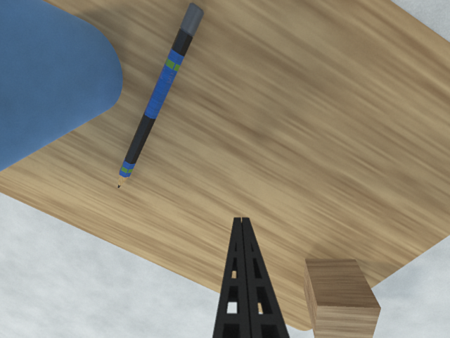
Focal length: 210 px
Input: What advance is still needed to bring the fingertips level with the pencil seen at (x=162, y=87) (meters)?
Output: 0.059m
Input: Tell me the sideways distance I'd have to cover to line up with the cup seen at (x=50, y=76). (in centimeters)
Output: 8.0cm left
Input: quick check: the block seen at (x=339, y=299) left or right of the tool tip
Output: right
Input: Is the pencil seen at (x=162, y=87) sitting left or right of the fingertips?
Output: left
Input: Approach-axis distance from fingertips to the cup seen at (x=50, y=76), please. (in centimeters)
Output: 0.6cm
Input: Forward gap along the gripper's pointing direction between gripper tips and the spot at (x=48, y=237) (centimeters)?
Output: 6.2cm
